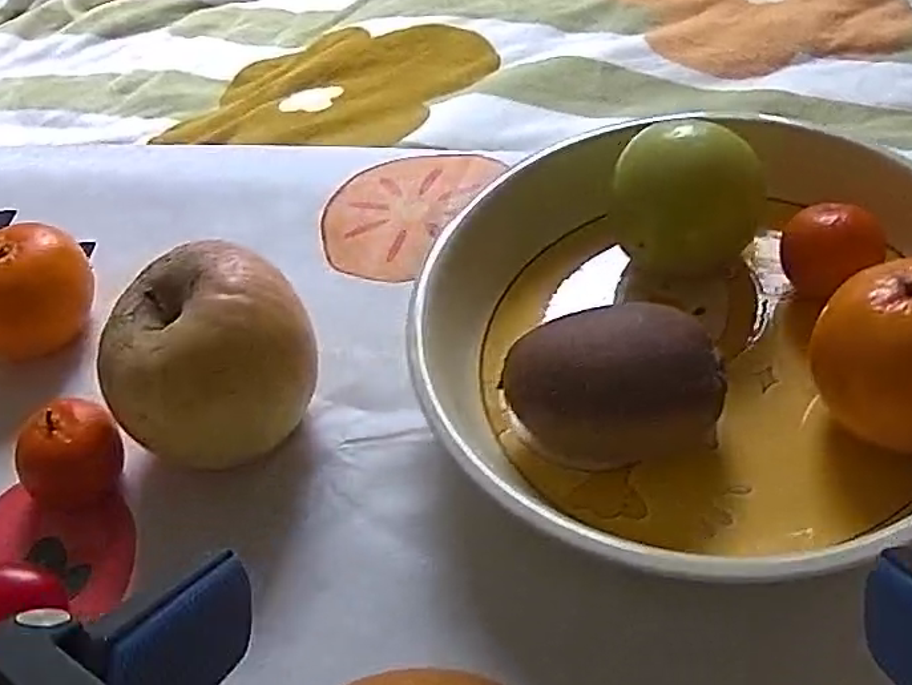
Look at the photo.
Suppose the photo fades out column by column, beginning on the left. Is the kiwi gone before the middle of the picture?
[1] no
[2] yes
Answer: [1]
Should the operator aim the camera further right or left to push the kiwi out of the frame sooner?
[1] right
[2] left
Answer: [2]
